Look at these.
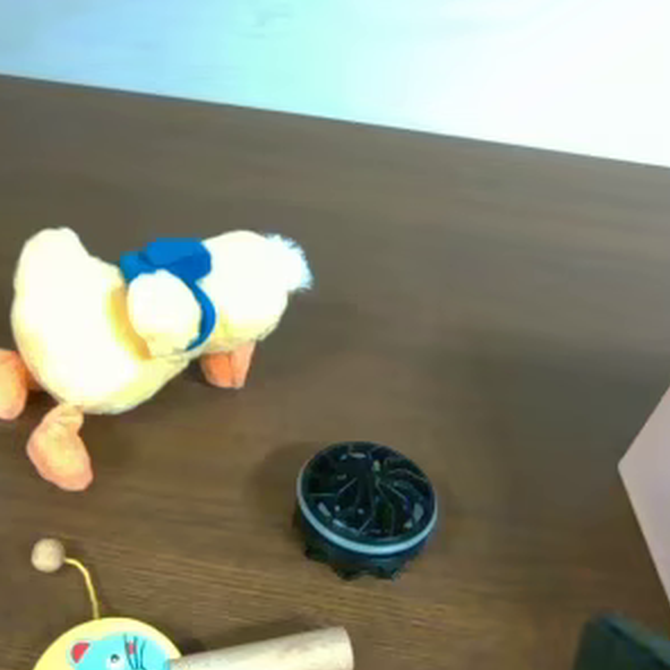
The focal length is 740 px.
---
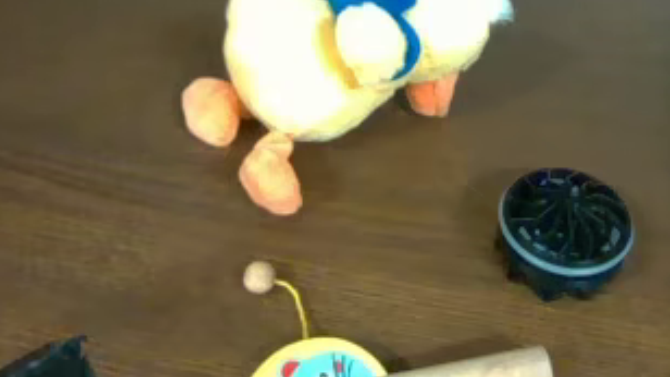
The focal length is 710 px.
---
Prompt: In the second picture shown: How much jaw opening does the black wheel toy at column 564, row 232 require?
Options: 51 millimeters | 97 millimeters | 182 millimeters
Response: 51 millimeters

